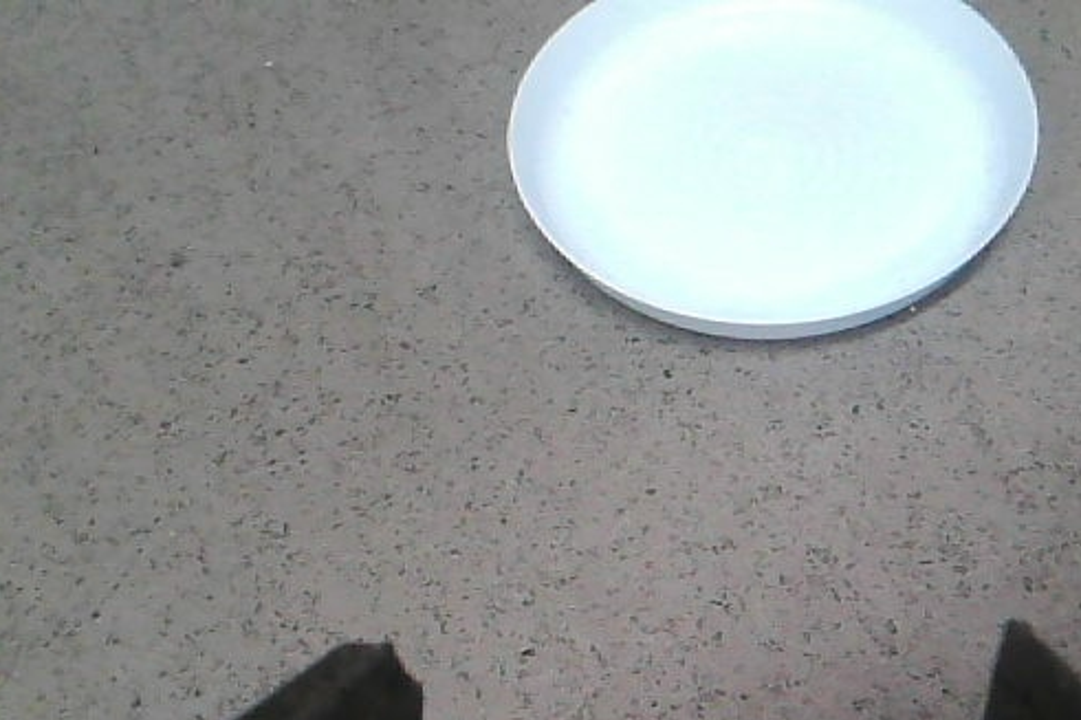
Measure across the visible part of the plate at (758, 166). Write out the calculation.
Physical span ≈ 17.7 cm
Edges: (511, 169), (1031, 169)
Apparent span = 1031 − 511 = 520 px
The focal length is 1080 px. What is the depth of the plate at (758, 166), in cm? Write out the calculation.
Depth = focal length × physical span ÷ apparent span = 1080 × 17.7 ÷ 520 = 36.8 cm
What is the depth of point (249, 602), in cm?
31.8
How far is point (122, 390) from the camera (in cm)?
35.8
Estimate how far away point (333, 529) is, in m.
0.33
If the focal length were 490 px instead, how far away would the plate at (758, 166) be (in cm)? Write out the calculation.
Depth = focal length × physical span ÷ apparent span = 490 × 17.7 ÷ 520 = 16.7 cm
